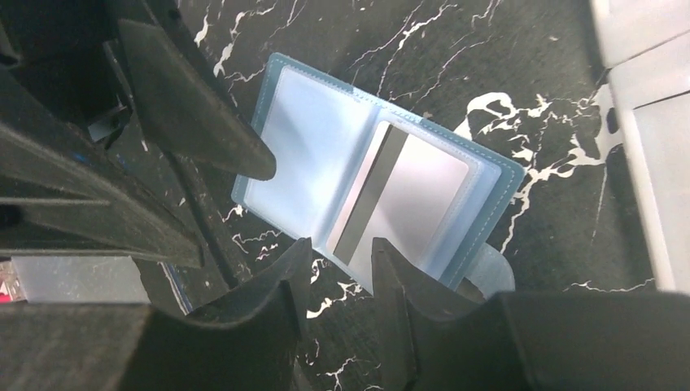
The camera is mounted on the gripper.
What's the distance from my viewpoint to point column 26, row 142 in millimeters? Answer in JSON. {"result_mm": 100}
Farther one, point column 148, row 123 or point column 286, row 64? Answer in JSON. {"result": "point column 286, row 64"}
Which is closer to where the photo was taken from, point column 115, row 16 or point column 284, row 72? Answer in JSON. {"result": "point column 115, row 16"}
